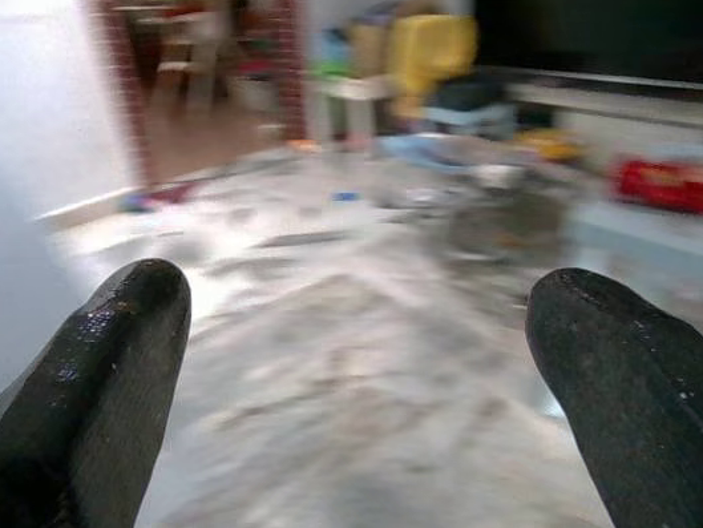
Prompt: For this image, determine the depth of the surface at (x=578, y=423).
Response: about 0.089 meters

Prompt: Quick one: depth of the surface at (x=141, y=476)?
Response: about 0.074 meters

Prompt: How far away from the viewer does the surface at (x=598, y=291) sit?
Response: about 0.090 meters

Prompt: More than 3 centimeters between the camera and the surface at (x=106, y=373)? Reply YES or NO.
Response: YES

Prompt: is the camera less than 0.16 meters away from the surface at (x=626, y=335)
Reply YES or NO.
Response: YES

